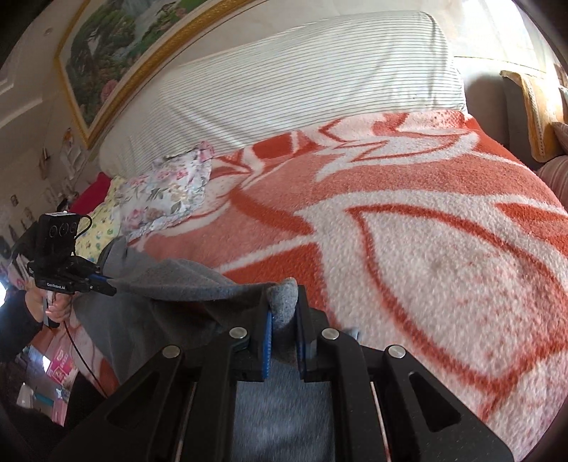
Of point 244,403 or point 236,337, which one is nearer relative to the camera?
point 236,337

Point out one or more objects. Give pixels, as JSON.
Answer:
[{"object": "pants", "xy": [184, 281]}]

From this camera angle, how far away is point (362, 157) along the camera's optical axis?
0.393 metres

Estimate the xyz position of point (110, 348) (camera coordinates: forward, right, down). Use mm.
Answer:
(190, -224, 148)

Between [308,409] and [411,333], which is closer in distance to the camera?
[308,409]

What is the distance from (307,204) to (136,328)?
30.1 centimetres

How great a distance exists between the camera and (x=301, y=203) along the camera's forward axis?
35.2 centimetres

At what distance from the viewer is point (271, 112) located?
1.759 feet

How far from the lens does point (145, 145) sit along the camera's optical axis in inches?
25.73

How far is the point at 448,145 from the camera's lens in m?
0.312

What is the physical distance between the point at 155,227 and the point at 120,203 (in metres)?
0.284

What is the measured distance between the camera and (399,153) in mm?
352

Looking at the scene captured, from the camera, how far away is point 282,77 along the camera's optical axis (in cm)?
47.6

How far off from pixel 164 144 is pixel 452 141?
847mm

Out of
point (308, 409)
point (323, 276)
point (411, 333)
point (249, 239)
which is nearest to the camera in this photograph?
point (308, 409)

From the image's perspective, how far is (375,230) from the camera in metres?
0.248

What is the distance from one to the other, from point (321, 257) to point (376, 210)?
0.099 meters

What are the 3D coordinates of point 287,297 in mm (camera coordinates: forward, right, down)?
(96, 2, 29)
